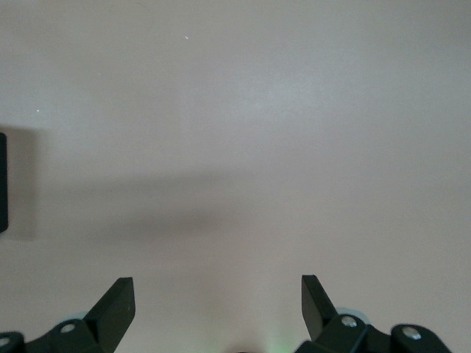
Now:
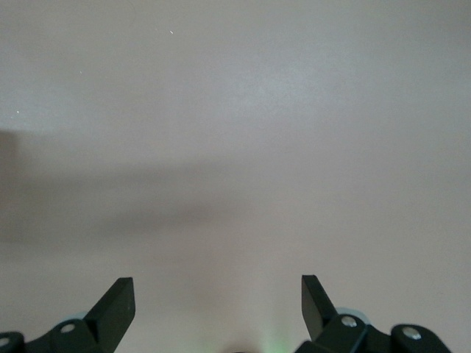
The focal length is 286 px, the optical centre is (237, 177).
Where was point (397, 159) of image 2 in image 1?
[402, 164]
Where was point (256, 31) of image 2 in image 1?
[267, 38]
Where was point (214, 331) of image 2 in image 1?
[219, 330]
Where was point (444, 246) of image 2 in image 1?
[448, 251]
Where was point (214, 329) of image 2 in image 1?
[219, 329]
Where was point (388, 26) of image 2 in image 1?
[394, 35]
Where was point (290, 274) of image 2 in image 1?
[293, 276]
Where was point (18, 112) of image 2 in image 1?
[38, 110]
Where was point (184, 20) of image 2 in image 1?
[199, 26]
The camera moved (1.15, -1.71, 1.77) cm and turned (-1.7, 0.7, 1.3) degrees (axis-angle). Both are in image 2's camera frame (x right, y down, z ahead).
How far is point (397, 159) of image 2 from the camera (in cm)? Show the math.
Match in image 1: (402, 164)
Lens distortion: small
Without the rotation = (402, 164) rotated by (1.7, -0.7, -1.3) degrees = (397, 152)
Shift in y = 152 - 159 = -7 px, too small to triangulate
Depth by eye ~ 61.0 cm
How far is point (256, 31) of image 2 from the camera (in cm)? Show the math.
Match in image 1: (267, 38)
Lens distortion: small
Without the rotation = (267, 38) rotated by (1.7, -0.7, -1.3) degrees = (261, 27)
Shift in x = 261 - 256 = 5 px, too small to triangulate
Depth by eye ~ 55.7 cm
